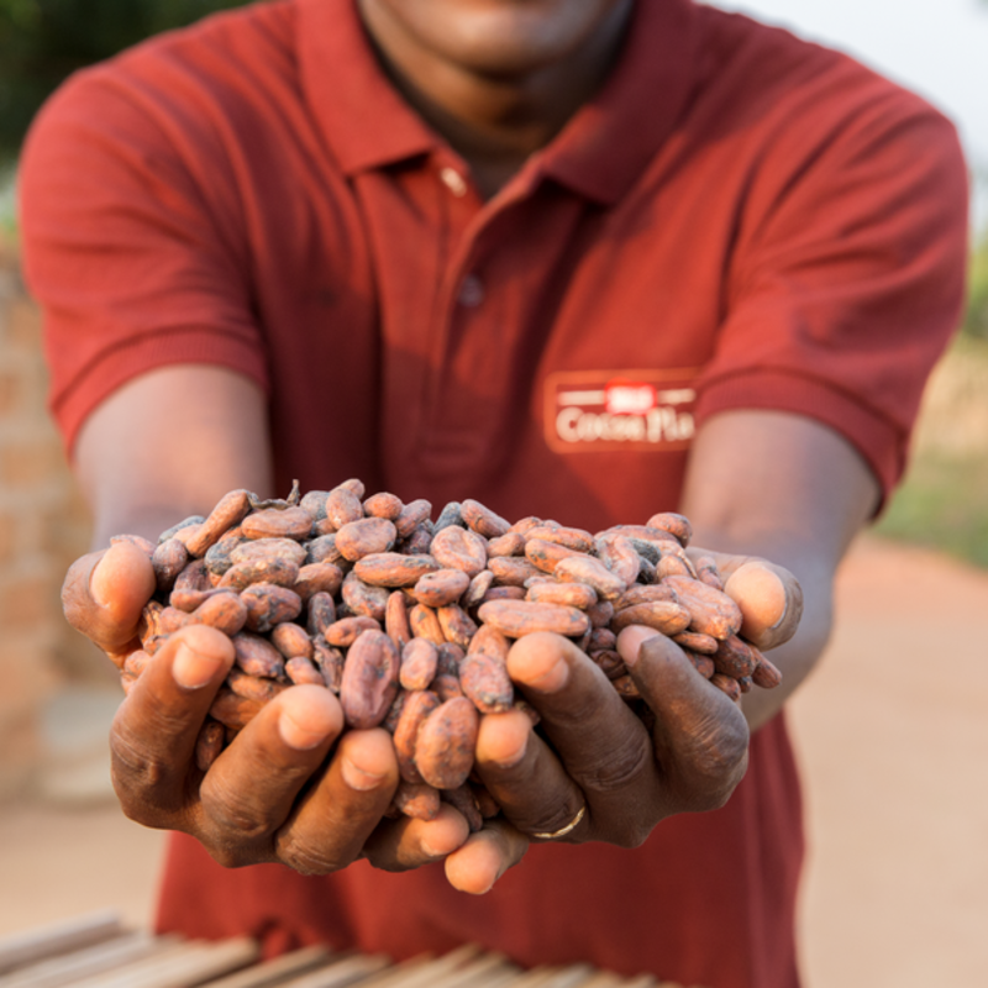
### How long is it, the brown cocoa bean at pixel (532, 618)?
approximately 1.2 in

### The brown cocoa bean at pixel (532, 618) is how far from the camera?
approximately 18.8 in

